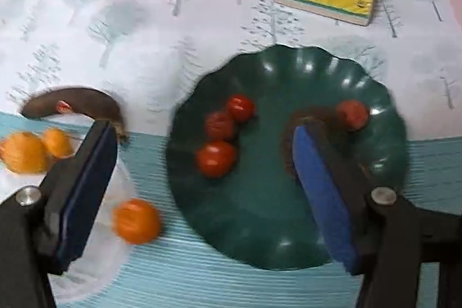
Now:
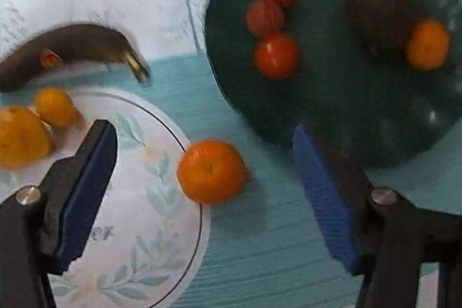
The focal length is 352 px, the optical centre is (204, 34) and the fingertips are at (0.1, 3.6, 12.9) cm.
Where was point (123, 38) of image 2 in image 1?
[118, 110]
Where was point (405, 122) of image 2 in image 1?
[297, 240]
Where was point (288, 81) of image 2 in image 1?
[218, 180]
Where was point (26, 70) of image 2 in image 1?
[45, 110]
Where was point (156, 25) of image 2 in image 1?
[146, 106]
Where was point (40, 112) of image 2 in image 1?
[46, 142]
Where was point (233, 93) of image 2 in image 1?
[174, 176]
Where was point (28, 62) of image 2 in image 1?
[47, 106]
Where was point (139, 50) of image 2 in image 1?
[127, 122]
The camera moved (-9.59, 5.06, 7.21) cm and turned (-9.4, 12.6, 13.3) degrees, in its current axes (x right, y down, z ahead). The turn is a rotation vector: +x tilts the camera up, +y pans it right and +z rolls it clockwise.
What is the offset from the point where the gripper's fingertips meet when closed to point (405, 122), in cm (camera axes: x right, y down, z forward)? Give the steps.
Same point in image 1: (297, 240)
Lens distortion: significant, but it mostly cancels in the depth
Corrected for the turn = (297, 240) rotated by (9.4, -12.6, -13.3) degrees = (248, 147)
Disparity in x = 248 - 405 = -157 px
Pixels from centre = 248 - 204 = 44 px
Depth = (focal length * move right - pixels from centre * move ahead) / disparity = (352 * (-9.59) - 44 * 7.21) / (-157) = (-3375.68 - 317.24) / (-157) = -3692.92 / (-157) = 23.5 cm
Right of the camera ≈ 15.6 cm
Down from the camera ≈ 6.9 cm
Offset = (right, down, depth) - fingertips = (15.6, 6.9, 23.5) - (0.1, 3.6, 12.9) = (15.5, 3.3, 10.6) cm
If I closed now, would that point be between the fingertips? no
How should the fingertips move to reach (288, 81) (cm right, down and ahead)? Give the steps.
Same point in image 1: (218, 180)
Lens distortion: small
Corrected for the turn = (218, 180) rotated by (9.4, -12.6, -13.3) degrees = (167, 119)
Disparity in x = 167 - 288 = -121 px
Pixels from centre = 167 - 204 = -37 px
Depth = (focal length * move right - pixels from centre * move ahead) / disparity = (352 * (-9.59) - (-37) * 7.21) / (-121) = (-3375.68 - (-266.77)) / (-121) = -3108.91 / (-121) = 25.7 cm
Right of the camera ≈ 6.3 cm
Down from the camera ≈ 3.5 cm
Offset = (right, down, depth) - fingertips = (6.3, 3.5, 25.7) - (0.1, 3.6, 12.9) = (6.2, -0.1, 12.8) cm
If I closed now, would that point be between the fingertips? no
